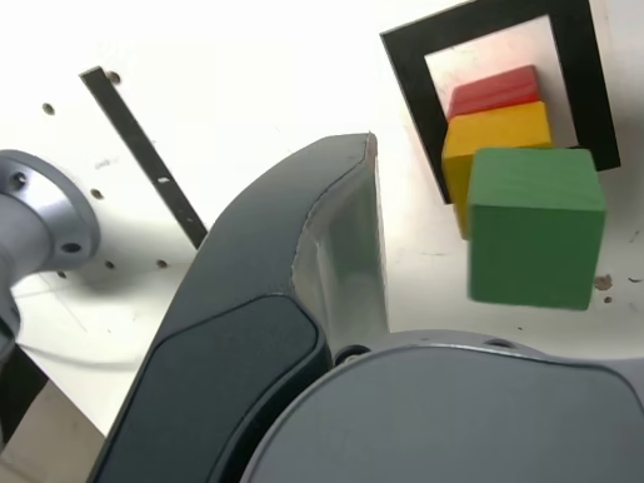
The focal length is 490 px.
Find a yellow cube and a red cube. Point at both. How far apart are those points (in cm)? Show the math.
Yellow cube: at (490, 139), depth ≈ 19.2 cm
Red cube: at (494, 90), depth ≈ 22.9 cm
Offset across the image ≈ 2.8 cm
Depth offset = 22.9 − 19.2 = 3.7 cm
Distance = √(offset across the image² + depth offset²) = √(2.8² + 3.7²) = 4.6 cm
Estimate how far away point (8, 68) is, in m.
0.314
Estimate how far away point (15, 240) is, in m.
0.330
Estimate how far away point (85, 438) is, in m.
2.509
